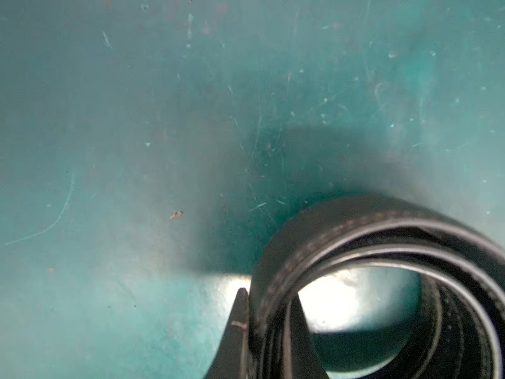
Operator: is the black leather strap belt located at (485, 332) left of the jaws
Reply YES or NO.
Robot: NO
